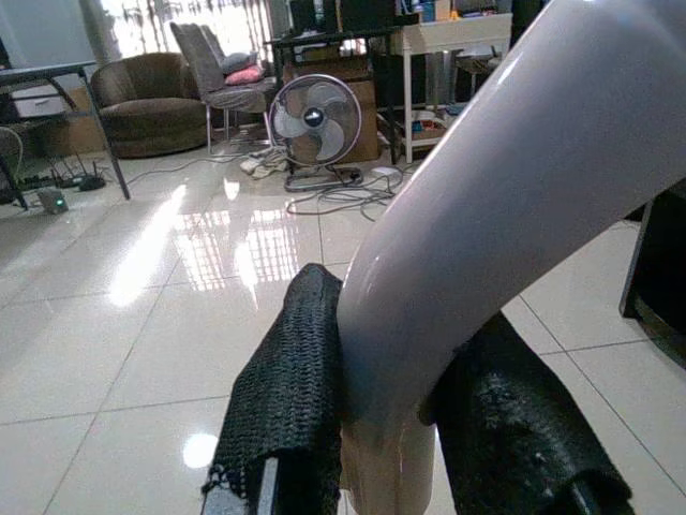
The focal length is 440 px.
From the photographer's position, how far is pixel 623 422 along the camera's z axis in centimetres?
77.9

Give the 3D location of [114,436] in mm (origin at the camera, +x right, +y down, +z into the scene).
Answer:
(-459, 368, 873)

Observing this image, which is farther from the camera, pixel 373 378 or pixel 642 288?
pixel 642 288

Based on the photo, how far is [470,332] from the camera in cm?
6.2

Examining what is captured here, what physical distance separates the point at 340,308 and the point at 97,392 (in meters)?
1.118

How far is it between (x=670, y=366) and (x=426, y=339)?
3.488 feet

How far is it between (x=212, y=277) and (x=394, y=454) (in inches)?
54.69

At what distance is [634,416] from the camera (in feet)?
2.576

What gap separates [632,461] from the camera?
71.8cm

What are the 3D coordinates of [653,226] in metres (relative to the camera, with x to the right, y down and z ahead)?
(0.673, -0.058, 0.932)

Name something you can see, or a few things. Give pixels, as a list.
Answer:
- brown armchair (145, 103)
- standing fan (312, 120)

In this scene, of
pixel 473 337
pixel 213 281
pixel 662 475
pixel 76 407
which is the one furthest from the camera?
pixel 213 281

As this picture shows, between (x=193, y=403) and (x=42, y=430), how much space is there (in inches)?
12.33

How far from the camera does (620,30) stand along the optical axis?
0.222 ft

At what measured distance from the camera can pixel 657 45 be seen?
0.215 ft

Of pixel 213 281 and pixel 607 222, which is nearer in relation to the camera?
pixel 607 222

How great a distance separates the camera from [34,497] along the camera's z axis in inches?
30.52

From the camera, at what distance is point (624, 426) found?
0.771m
